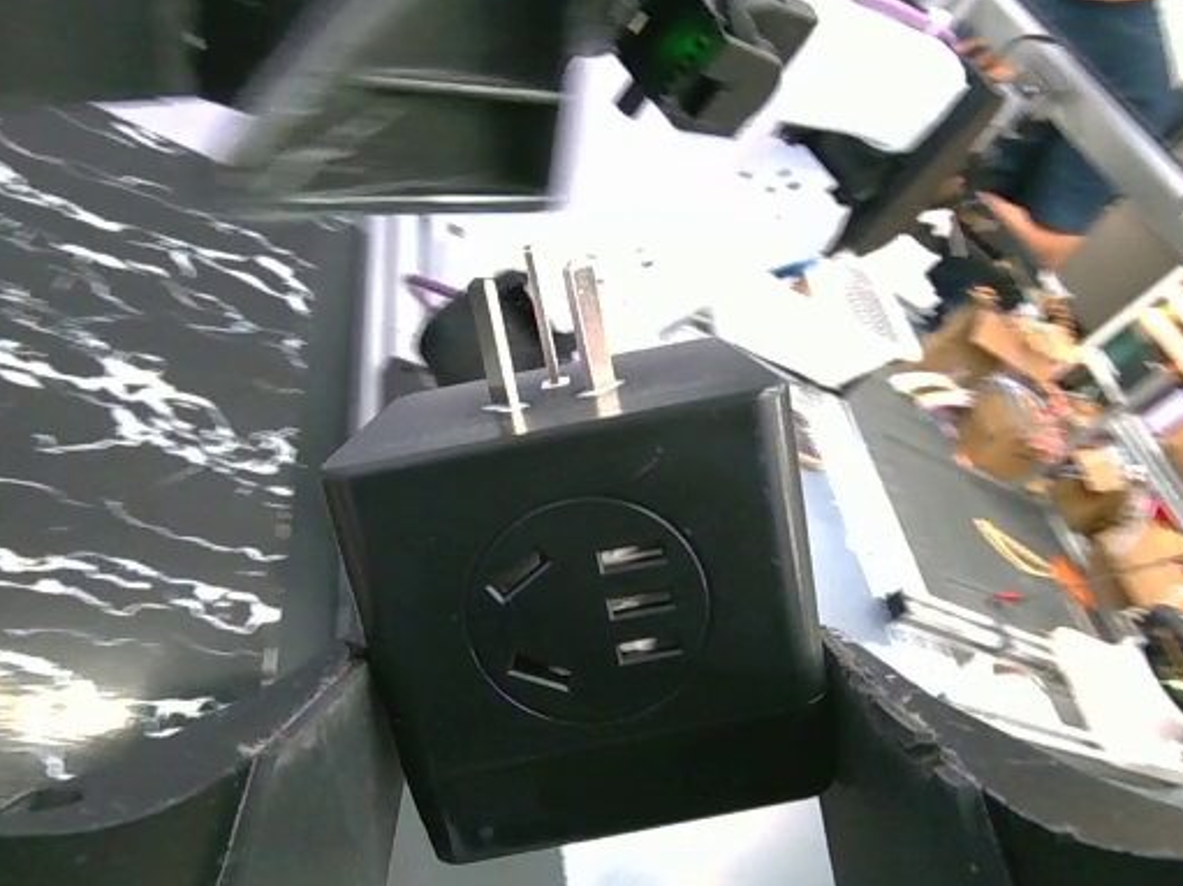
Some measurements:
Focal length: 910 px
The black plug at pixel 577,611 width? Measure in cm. Maybe 5.7cm.
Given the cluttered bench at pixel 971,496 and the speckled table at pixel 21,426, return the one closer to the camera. That would be the speckled table.
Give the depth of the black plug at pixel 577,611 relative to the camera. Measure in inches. Maybe 4.5in.
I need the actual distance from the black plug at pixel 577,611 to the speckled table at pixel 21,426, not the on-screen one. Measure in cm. 44.8cm or so.
